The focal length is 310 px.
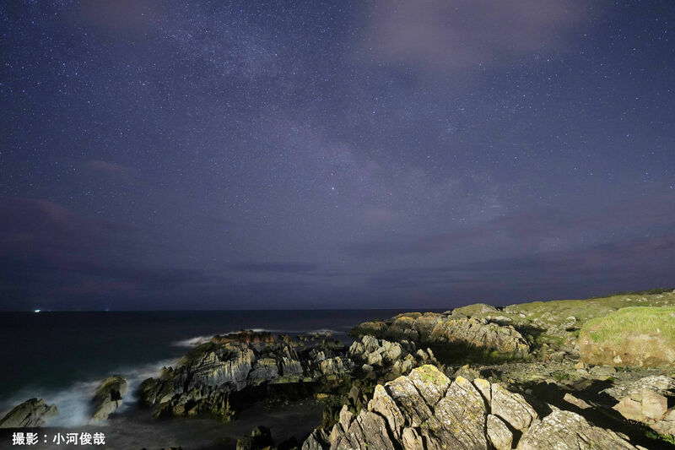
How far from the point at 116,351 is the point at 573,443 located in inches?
3421

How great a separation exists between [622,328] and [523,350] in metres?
15.8

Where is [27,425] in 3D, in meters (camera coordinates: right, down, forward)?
(-28.58, 18.51, 28.80)

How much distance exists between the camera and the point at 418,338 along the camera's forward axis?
226 feet

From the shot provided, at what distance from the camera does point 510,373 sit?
3366 cm

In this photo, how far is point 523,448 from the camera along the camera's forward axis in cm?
1352

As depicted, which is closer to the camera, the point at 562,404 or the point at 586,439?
the point at 586,439

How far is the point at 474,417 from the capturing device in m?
16.2

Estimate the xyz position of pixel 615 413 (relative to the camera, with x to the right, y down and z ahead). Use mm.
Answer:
(15752, 10661, 17703)

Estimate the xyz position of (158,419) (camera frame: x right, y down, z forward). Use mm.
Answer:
(-17314, 18740, 30172)

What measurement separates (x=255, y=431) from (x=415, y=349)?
119ft

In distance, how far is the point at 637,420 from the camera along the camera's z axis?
16953 millimetres

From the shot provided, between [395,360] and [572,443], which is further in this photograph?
[395,360]

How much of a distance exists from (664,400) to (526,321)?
222 feet

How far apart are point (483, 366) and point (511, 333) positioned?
1844 cm

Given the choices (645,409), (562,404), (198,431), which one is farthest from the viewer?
(198,431)

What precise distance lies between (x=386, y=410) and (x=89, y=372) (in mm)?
57623

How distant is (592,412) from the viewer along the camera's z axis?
1762 centimetres

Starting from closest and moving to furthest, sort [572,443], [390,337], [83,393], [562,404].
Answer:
[572,443] < [562,404] < [83,393] < [390,337]

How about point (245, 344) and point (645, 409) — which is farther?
point (245, 344)

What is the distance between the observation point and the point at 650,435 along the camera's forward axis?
50.0 feet

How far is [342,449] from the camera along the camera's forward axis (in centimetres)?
1638

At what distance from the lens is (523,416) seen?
15555 millimetres
